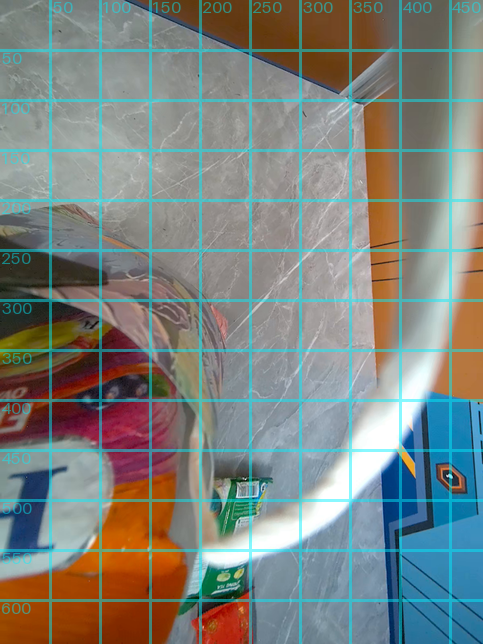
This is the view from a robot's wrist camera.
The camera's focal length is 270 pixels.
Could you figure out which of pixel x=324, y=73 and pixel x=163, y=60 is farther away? pixel x=324, y=73
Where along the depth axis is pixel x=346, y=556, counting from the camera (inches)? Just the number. 21.2
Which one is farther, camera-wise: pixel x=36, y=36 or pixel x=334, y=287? pixel x=334, y=287
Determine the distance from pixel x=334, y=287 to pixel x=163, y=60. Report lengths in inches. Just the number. 17.4
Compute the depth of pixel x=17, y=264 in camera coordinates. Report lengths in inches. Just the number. 2.3
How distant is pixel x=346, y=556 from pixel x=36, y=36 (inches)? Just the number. 35.3
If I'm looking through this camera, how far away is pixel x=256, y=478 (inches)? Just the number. 17.3
